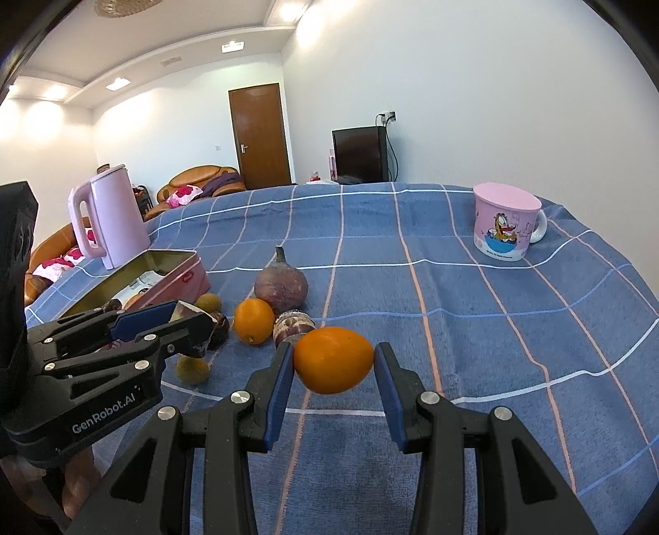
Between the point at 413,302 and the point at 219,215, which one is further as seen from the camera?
the point at 219,215

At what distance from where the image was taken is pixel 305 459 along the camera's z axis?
4.68 inches

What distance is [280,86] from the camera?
10.895ft

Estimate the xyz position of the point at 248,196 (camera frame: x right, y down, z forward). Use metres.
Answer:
(-0.162, -0.169, 0.452)

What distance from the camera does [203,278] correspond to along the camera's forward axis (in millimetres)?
280

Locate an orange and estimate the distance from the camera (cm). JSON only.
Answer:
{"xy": [334, 359], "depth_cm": 10.9}

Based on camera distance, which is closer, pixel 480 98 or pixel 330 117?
pixel 480 98

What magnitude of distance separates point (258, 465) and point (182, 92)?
189.69 inches

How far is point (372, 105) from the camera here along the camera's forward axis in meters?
1.539

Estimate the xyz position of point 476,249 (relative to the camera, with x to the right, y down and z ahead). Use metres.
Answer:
(0.201, -0.047, 0.311)

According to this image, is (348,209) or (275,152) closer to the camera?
(348,209)

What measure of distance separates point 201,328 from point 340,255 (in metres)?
0.216

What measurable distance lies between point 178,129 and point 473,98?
13.791ft

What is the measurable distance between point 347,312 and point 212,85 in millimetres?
4673

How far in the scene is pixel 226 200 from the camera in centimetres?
46.0

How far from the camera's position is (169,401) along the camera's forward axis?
15.2 centimetres

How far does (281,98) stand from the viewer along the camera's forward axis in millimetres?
3452

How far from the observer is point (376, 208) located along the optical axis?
0.390m
